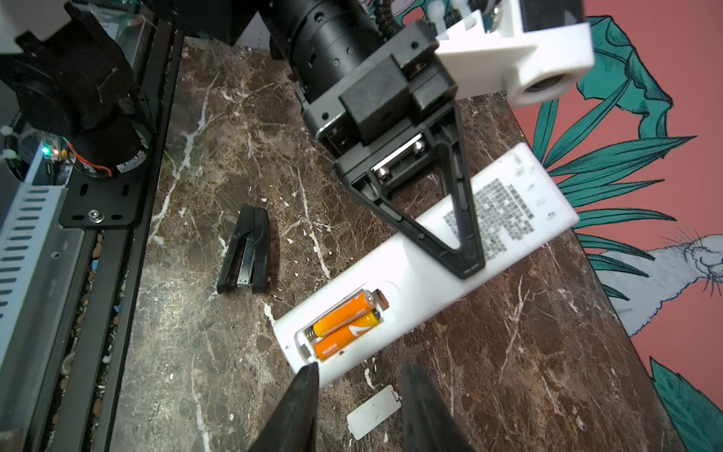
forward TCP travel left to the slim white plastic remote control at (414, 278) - 5.6 cm
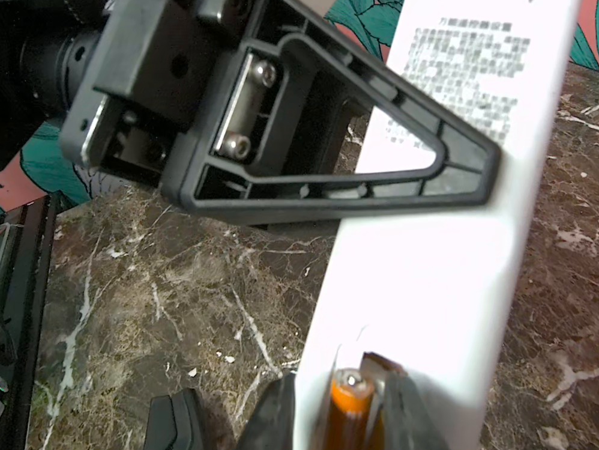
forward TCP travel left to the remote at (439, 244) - 2.2 cm
